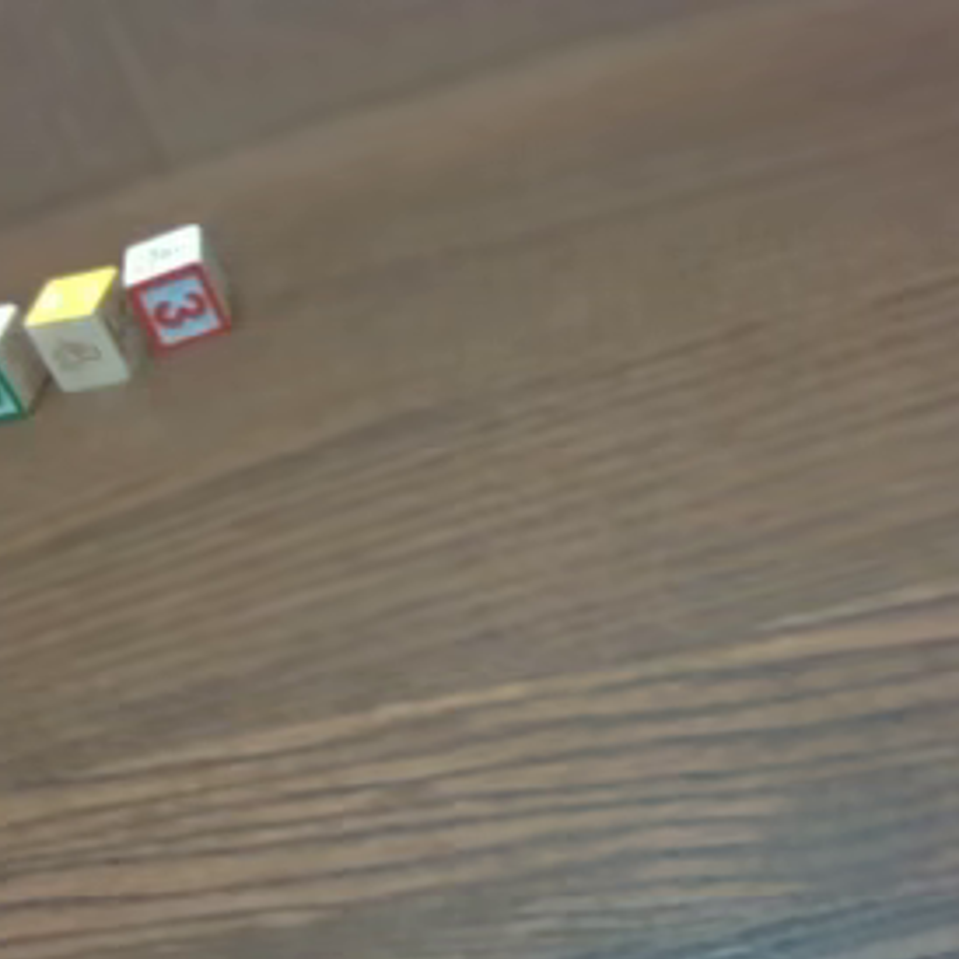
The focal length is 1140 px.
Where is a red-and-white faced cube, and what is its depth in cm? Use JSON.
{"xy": [169, 274], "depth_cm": 40.3}
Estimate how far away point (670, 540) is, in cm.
28.5
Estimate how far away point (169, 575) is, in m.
0.33
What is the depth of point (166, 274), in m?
0.40
